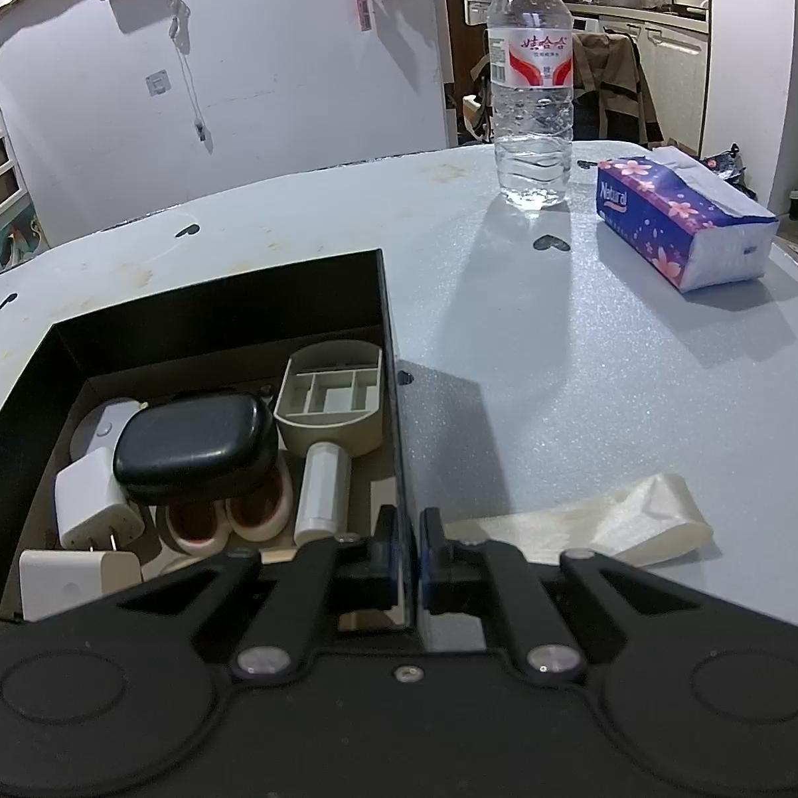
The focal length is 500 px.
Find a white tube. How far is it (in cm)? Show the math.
Pixel: (324, 490)
Endpoints: (300, 494), (349, 497)
Size in pixels = sqrt((349 - 300)^2 + (497 - 494)^2) = 49 px
Actual size ≈ 1.9 cm
Depth = focal length * actual size / size in pixels = 500 * 1.9 / 49 = 19.4 cm
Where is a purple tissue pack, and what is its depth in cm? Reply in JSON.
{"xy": [685, 221], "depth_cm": 25.5}
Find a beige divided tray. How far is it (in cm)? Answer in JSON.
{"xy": [333, 397], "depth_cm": 23.0}
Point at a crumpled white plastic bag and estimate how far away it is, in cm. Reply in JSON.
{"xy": [635, 523], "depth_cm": 16.9}
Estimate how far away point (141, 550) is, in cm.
19.5
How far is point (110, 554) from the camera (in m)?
0.154
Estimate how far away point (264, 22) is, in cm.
82.9
